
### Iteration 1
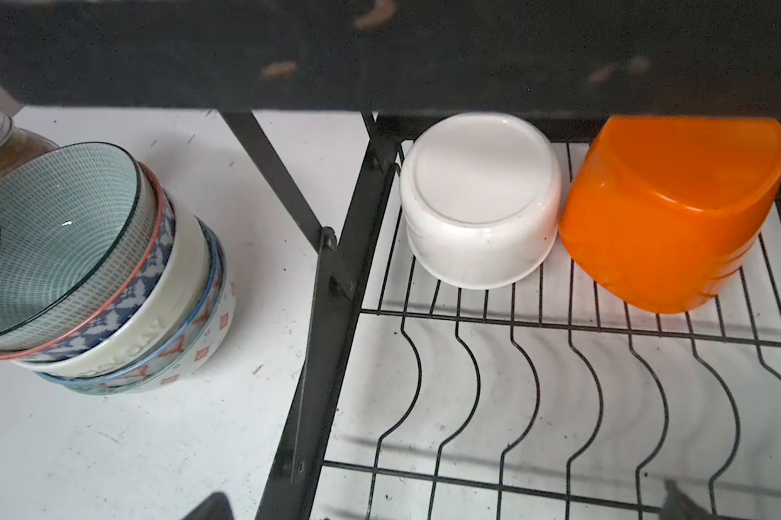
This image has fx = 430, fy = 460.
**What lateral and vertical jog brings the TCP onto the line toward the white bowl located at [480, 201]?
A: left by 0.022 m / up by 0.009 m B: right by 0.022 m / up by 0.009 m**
B

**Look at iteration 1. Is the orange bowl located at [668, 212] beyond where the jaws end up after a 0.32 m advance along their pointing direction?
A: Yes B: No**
B


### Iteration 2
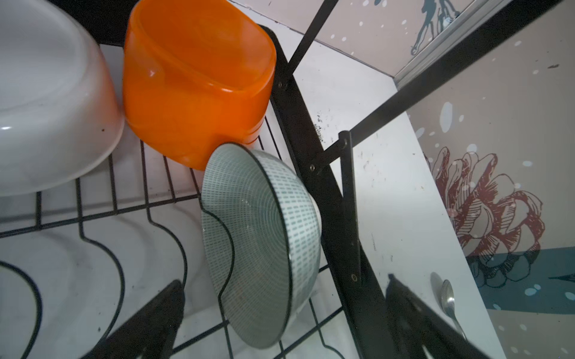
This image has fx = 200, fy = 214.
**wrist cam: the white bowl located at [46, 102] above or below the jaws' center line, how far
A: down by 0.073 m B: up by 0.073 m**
B

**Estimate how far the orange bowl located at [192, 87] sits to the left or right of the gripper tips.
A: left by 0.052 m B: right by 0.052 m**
A

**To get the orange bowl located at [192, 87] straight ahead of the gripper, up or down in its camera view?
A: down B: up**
B


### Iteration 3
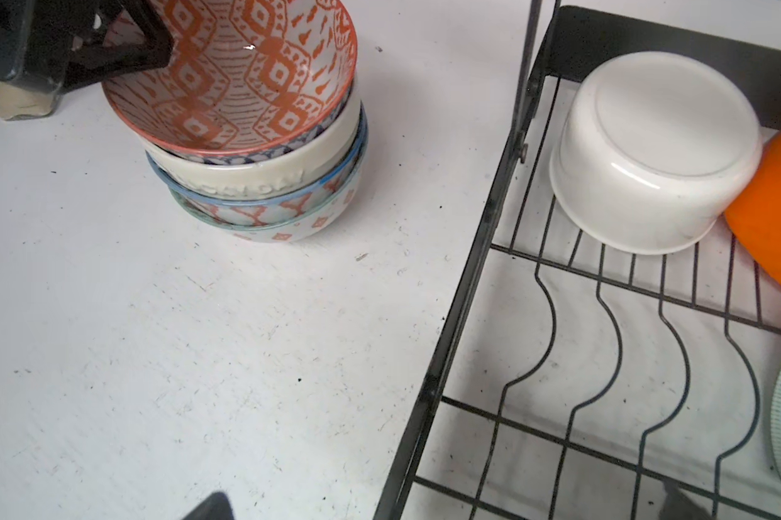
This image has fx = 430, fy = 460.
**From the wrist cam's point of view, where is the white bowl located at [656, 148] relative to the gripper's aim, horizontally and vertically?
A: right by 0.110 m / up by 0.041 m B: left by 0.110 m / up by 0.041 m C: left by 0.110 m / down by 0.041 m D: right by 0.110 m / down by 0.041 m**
A

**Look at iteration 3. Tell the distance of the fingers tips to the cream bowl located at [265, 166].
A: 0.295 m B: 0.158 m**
B

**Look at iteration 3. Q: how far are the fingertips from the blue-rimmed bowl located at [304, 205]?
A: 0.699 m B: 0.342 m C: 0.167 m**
C

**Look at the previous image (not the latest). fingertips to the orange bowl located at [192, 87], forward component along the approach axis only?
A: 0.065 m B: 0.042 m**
A

